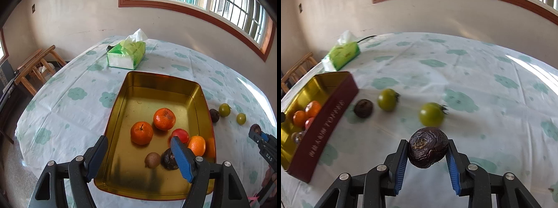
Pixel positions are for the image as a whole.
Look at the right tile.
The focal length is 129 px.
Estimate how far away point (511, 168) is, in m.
0.13
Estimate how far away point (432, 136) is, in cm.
10.7
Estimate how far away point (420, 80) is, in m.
0.26
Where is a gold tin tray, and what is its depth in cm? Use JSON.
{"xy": [323, 78], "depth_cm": 26.3}
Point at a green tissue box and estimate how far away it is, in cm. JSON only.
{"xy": [341, 54], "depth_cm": 33.7}
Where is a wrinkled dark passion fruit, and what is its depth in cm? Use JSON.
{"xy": [428, 147], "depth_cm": 10.0}
